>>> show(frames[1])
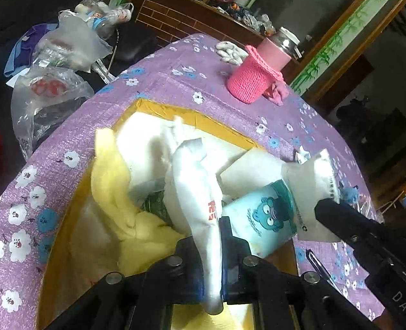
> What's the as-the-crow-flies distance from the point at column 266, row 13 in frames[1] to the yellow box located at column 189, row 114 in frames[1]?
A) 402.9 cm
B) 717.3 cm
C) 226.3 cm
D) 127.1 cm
D
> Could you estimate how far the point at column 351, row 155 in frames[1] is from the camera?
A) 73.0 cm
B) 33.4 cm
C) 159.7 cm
A
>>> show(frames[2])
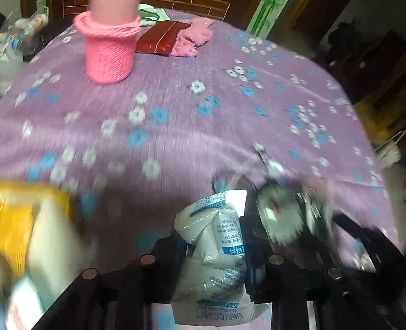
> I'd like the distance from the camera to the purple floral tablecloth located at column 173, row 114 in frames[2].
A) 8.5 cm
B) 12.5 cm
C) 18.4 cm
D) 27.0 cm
D
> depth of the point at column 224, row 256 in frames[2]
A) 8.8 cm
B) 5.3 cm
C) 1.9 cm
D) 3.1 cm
A
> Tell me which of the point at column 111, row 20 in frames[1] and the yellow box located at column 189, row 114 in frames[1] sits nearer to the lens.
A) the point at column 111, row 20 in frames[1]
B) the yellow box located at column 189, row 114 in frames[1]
B
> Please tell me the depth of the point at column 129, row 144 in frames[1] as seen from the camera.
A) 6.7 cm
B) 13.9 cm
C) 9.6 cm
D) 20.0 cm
D
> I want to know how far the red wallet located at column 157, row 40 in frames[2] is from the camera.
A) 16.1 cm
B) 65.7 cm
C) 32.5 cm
C
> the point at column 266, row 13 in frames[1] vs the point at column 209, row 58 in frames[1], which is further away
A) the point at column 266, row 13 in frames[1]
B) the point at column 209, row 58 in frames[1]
A
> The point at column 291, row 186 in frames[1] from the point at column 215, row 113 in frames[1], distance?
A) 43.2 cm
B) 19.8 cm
B
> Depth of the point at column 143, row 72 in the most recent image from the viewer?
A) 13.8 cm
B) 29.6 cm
B
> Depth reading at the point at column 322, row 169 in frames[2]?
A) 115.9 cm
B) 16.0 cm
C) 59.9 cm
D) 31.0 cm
D
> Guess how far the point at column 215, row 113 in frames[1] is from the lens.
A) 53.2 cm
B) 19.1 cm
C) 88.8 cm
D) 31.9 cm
D
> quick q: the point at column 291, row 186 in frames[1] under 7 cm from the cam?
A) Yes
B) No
B
